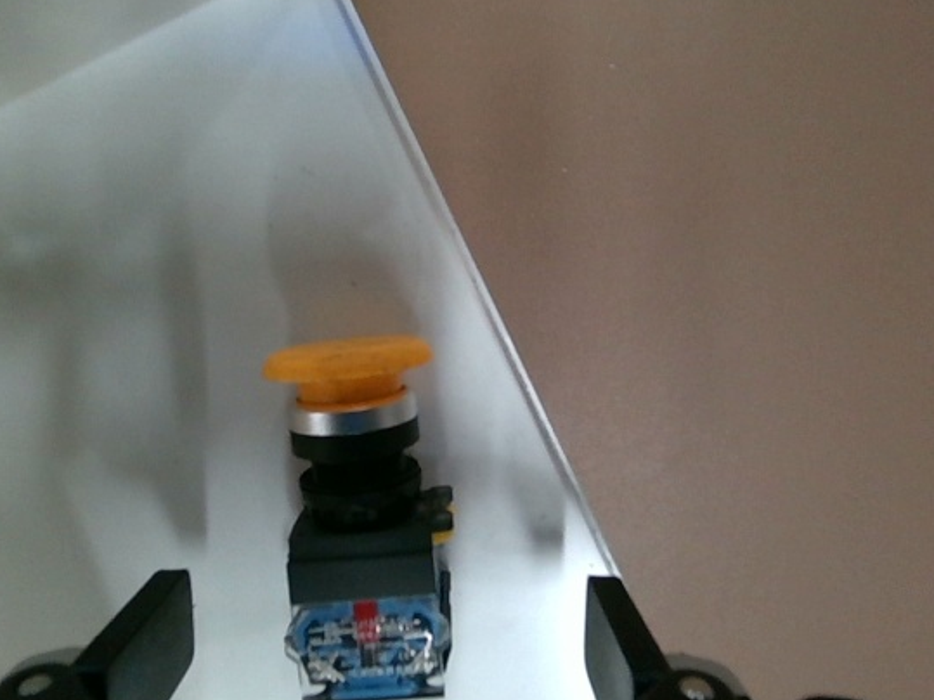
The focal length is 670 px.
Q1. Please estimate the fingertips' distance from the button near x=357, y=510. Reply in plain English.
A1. The separation between the fingertips and the button near x=357, y=510 measures 29 mm.

